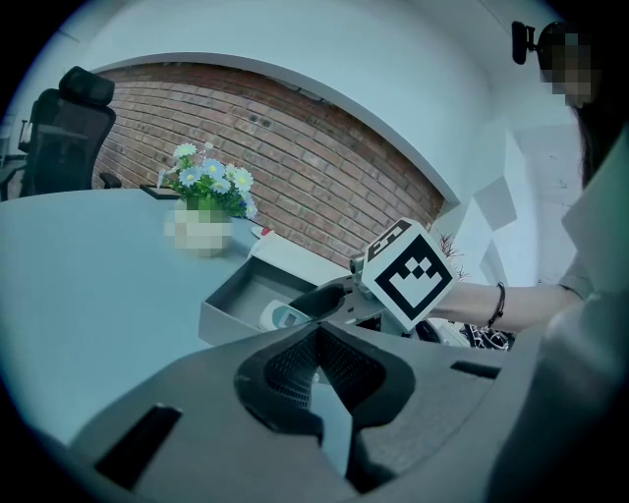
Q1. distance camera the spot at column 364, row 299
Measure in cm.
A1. 13.5 centimetres

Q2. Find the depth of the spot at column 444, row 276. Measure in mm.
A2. 96 millimetres

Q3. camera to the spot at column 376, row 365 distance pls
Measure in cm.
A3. 5.3 centimetres

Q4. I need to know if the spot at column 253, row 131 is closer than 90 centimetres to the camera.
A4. Yep

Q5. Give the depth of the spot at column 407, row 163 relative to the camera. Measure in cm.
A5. 66.4 centimetres

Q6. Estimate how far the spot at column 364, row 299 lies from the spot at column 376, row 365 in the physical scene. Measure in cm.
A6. 8.5 centimetres

